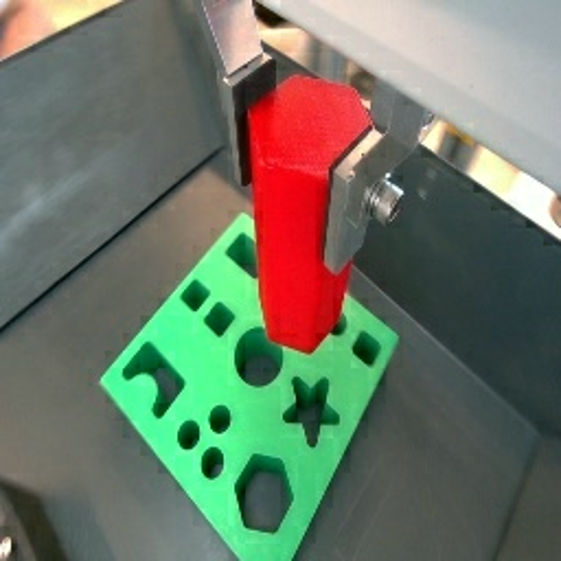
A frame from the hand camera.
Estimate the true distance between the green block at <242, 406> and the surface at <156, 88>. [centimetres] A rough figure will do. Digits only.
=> 38
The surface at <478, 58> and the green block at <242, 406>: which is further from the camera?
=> green block at <242, 406>
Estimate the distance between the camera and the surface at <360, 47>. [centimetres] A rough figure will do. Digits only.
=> 8
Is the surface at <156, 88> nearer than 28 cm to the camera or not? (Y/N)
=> N
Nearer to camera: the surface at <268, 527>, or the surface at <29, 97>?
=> surface at <268, 527>
